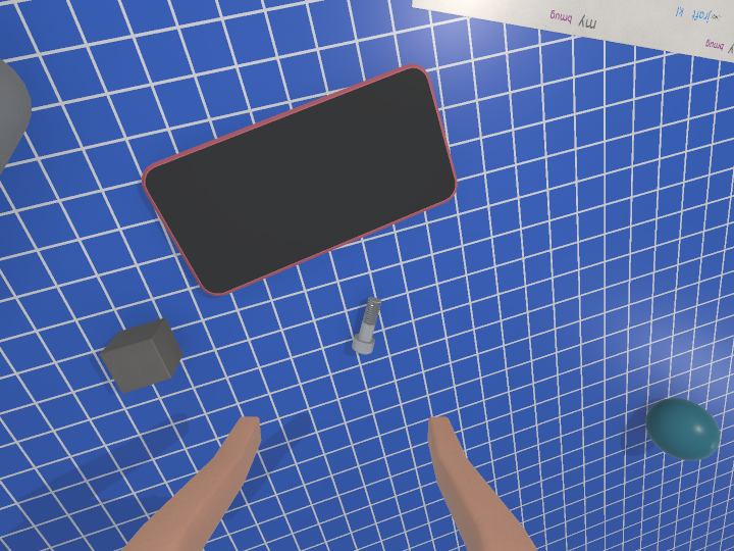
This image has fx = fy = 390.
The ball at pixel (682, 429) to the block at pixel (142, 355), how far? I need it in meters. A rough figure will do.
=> ~0.34 m.
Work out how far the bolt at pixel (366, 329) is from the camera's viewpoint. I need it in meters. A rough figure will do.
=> ~0.22 m.
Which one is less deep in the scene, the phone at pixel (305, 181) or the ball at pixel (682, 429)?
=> The phone.
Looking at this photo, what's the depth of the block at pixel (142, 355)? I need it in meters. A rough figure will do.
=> ~0.18 m.
